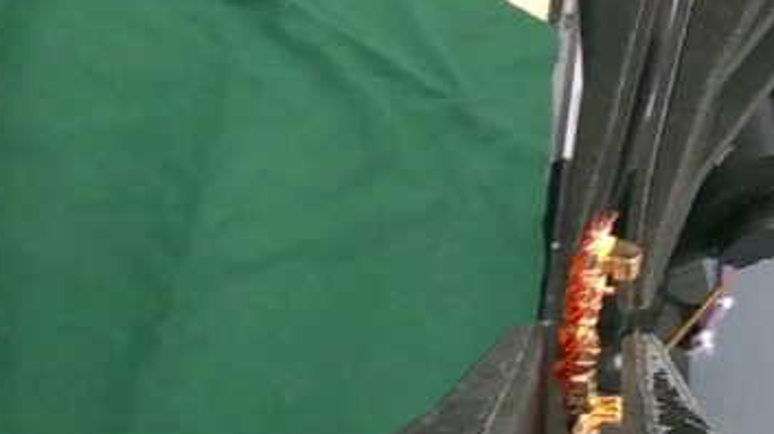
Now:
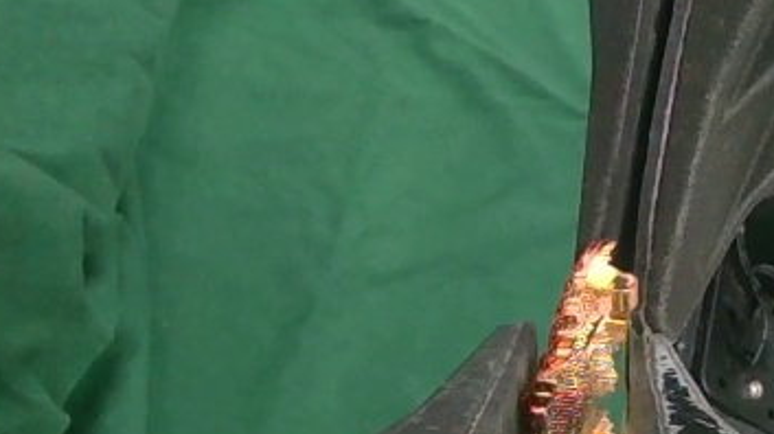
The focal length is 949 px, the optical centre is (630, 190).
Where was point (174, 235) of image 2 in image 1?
[9, 232]
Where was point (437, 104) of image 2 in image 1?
[290, 85]
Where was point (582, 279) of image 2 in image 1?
moved
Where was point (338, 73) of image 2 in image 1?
[183, 53]
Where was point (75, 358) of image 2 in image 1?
out of view
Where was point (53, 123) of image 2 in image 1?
out of view
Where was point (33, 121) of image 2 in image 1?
out of view
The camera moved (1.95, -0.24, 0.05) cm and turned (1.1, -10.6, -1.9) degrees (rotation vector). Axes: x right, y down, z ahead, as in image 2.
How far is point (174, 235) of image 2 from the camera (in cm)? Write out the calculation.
Match in image 1: (9, 232)
Lens distortion: small
With the camera's turn undone = (9, 232) rotated by (-1.1, 10.6, 1.9) degrees = (233, 230)
Shift in x = 233 - 174 = 59 px
Pixels from centre = 233 - 630 = -397 px
Depth = (focal length * move right - pixels from centre * move ahead) / shift = (949 * 1.95 - (-397) * 0.05) / 59 = (1850.55 - (-19.85)) / 59 = 1870.4 / 59 = 31.7 cm
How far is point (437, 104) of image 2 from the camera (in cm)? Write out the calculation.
Match in image 1: (290, 85)
Lens distortion: small
With the camera's turn undone = (290, 85) rotated by (-1.1, 10.6, 1.9) degrees = (481, 100)
Shift in x = 481 - 437 = 44 px
Pixels from centre = 481 - 630 = -149 px
Depth = (focal length * move right - pixels from centre * move ahead) / shift = (949 * 1.95 - (-149) * 0.05) / 44 = (1850.55 - (-7.45)) / 44 = 1858 / 44 = 42.2 cm
